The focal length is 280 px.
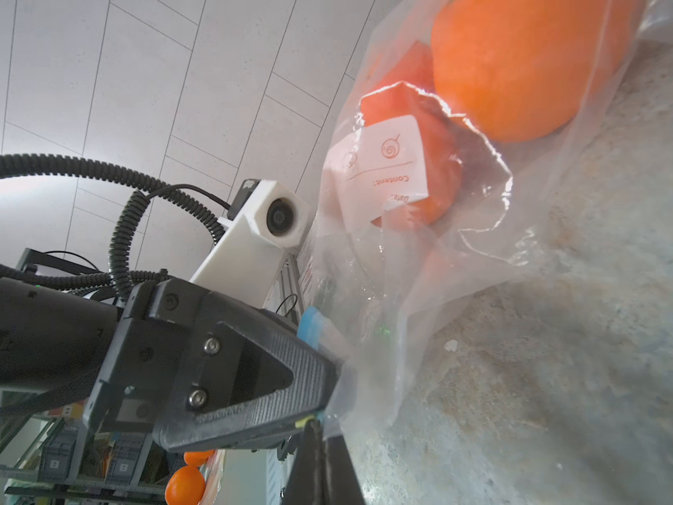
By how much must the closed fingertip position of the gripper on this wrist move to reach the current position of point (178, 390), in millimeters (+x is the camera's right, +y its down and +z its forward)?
(-72, 8, 36)

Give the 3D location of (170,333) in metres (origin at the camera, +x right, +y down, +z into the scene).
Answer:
(-0.084, 0.038, 0.138)

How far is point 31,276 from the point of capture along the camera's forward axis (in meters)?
0.17

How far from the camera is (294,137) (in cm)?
57.4

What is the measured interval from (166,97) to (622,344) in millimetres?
649

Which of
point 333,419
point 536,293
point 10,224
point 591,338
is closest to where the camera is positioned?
point 333,419

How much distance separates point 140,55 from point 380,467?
65.2 cm

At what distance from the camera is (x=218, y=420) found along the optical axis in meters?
0.12

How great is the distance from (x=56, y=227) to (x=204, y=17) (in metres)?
0.47

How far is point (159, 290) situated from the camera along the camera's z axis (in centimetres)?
13.7

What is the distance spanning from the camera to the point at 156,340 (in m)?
0.14

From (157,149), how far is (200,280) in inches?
19.63

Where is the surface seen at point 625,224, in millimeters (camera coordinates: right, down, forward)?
(114, -10, 117)

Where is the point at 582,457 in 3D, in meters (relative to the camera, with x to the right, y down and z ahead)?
(0.088, 0.068, 0.103)

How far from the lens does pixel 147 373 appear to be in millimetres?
131

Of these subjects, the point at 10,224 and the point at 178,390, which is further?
the point at 10,224

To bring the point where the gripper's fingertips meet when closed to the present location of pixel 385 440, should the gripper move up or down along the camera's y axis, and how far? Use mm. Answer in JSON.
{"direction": "down", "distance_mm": 65}

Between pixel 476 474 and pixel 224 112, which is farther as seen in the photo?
pixel 224 112

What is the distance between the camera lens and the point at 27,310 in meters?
0.15

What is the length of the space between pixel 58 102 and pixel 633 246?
74.5 cm

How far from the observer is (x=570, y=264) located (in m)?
0.13

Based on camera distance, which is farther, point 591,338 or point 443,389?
point 443,389

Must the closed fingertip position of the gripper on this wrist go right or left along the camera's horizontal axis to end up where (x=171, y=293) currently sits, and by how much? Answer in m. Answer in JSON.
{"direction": "left", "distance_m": 0.079}

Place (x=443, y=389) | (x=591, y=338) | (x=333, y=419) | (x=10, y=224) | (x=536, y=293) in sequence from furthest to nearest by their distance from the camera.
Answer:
(x=10, y=224), (x=443, y=389), (x=536, y=293), (x=591, y=338), (x=333, y=419)

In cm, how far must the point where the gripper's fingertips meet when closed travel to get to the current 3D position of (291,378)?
2.5

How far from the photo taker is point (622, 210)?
0.393 ft

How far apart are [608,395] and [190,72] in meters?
0.64
